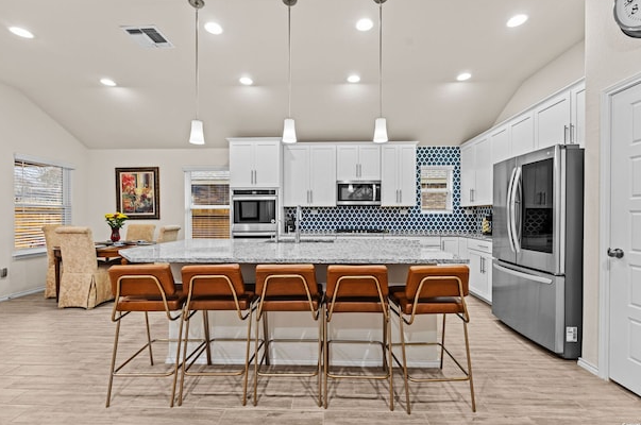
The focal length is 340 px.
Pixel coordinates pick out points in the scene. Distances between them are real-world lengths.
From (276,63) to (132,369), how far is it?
11.8 feet

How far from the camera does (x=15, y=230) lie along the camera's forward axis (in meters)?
5.01

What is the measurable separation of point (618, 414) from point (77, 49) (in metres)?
6.02

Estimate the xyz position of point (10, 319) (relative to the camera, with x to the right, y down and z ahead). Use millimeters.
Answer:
(-3574, 1230, 3981)

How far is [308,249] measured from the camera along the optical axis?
9.01ft

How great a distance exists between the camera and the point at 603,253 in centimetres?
245

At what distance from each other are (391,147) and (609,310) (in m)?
3.78

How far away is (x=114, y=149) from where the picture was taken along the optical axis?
638cm

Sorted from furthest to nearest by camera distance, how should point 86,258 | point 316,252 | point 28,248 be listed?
point 28,248
point 86,258
point 316,252

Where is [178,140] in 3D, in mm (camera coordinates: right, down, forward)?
(-2540, -1283, 6091)

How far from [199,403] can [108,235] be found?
17.5 feet

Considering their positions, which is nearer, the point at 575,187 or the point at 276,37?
the point at 575,187

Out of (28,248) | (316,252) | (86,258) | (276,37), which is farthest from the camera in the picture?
(28,248)

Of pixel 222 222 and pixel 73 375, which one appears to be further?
pixel 222 222

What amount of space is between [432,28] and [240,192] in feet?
11.7

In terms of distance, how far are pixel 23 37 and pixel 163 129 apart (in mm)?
2138

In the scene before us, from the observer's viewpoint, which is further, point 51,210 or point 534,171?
point 51,210

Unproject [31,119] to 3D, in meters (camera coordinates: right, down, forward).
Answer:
(-4.42, -1.42, 5.25)

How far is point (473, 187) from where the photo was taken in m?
5.32

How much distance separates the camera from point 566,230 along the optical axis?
2741mm

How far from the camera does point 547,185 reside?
2.85m

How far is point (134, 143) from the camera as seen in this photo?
6231mm

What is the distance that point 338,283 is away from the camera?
206 centimetres
